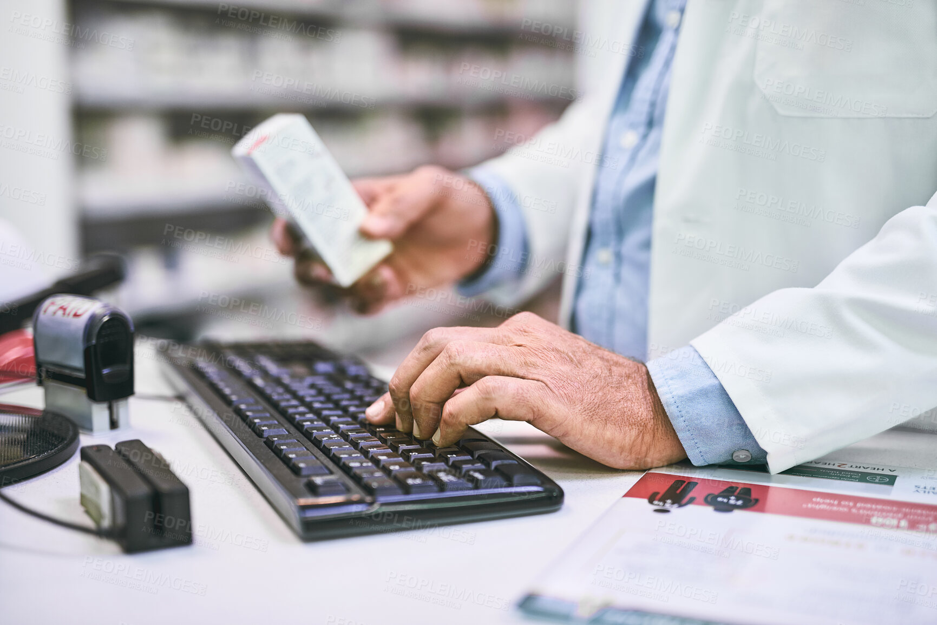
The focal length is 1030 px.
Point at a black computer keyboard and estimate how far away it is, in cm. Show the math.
Position in the image: (344, 449)
Opposite edges: (166, 370), (557, 508)
Size in the image = √((557 − 166)² + (508 − 370)²) = 415 px
Real size ≈ 31.0 cm
Depth = focal length × real size ÷ size in the image = 1030 × 31.0 ÷ 415 = 76.9 cm
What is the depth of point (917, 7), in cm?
91.0
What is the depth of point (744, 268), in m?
1.013
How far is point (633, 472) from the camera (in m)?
0.818
